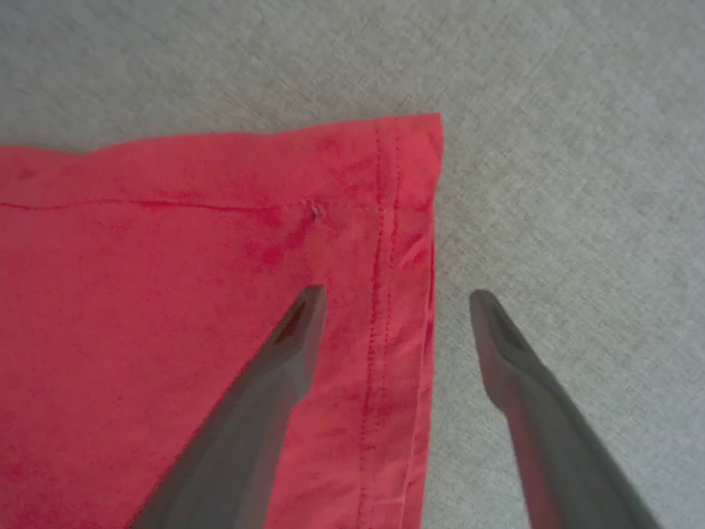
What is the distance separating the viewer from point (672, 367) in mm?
127

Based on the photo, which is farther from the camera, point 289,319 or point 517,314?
point 517,314

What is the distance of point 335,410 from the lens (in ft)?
0.417

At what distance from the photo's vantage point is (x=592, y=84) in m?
0.105

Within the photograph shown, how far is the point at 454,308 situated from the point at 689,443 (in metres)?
0.122

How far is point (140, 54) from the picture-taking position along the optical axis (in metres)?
0.102

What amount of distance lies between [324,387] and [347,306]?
3.0cm

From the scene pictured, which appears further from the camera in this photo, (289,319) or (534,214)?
(534,214)

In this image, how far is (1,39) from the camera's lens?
0.101 metres

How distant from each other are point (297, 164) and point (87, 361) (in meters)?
0.096

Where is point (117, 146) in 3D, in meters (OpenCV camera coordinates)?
(-0.067, -0.034, 0.108)

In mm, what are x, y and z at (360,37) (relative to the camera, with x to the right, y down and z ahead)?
(2, -64, 101)

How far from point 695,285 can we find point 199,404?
0.181 meters

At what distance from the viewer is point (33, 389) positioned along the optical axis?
0.421 ft

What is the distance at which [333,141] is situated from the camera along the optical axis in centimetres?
10.2

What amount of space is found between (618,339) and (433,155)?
0.315ft

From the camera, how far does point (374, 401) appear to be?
12.5 cm

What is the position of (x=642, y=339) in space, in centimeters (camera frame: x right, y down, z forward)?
(10.7, 2.8, 12.4)

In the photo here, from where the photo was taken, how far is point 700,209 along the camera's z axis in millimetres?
114

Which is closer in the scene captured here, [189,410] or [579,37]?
[579,37]
